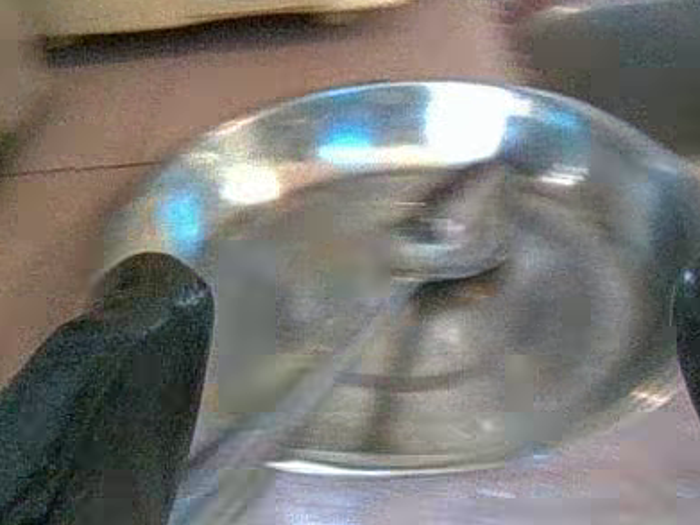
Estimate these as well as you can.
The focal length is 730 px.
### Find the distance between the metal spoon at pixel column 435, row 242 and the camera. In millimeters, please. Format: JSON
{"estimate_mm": 252}

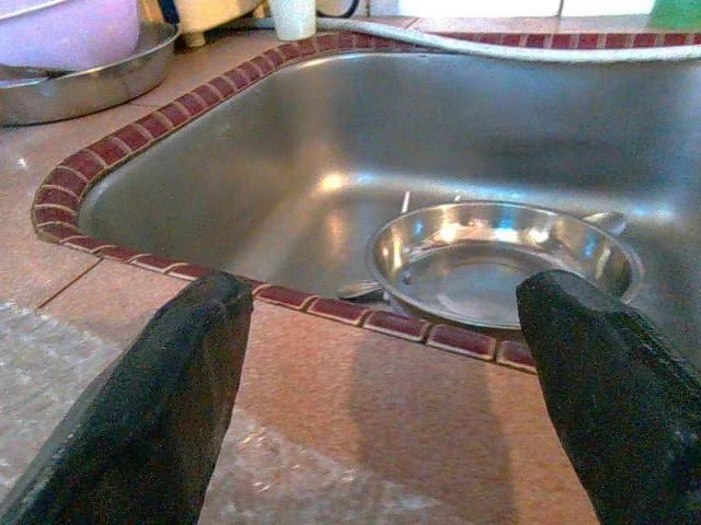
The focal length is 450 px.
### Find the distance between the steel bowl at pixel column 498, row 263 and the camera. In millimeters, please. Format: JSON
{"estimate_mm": 301}

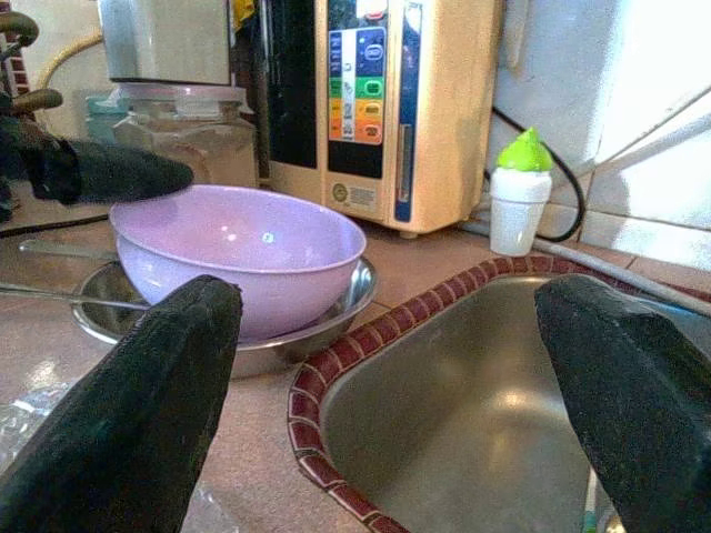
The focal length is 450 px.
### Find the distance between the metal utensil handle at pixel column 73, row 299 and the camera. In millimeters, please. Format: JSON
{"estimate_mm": 248}

